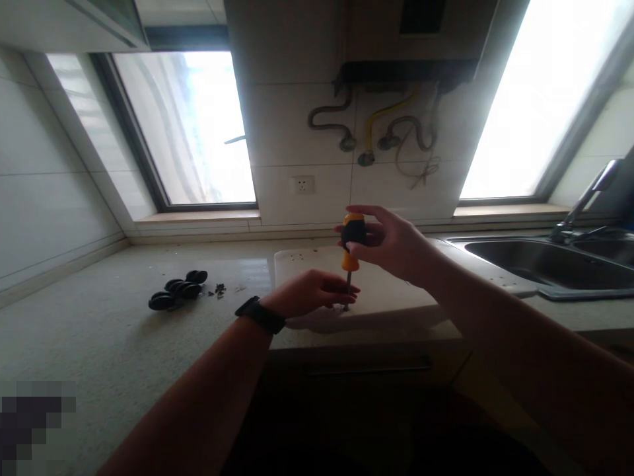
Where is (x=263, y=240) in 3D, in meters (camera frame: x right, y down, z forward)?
(-0.228, 0.012, 0.866)

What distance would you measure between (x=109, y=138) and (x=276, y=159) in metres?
0.673

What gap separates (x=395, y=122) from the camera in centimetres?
66.4

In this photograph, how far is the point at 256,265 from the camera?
0.683 metres

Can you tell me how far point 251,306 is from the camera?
267mm

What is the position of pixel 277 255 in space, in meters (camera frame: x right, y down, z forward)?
(-0.106, 0.059, 0.537)

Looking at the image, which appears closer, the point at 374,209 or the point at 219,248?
the point at 374,209

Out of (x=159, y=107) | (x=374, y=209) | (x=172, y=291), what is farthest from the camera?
(x=159, y=107)

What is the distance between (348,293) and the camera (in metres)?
0.322

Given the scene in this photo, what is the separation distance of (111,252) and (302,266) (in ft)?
2.695

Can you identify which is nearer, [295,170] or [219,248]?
[295,170]

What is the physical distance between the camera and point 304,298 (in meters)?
0.288

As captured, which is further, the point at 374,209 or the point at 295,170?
the point at 295,170

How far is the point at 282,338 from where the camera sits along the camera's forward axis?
38.7cm

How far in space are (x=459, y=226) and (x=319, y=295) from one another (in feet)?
3.072

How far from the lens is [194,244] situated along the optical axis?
0.851 metres

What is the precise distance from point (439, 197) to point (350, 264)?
764mm

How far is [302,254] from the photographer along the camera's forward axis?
0.540 m

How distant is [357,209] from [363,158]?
0.574 meters

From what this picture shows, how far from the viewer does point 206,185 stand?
4.713 ft

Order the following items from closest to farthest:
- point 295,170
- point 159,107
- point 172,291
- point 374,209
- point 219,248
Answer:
1. point 374,209
2. point 172,291
3. point 295,170
4. point 219,248
5. point 159,107

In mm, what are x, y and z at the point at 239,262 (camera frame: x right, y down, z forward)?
(-271, 114, 705)

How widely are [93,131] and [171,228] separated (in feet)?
1.701
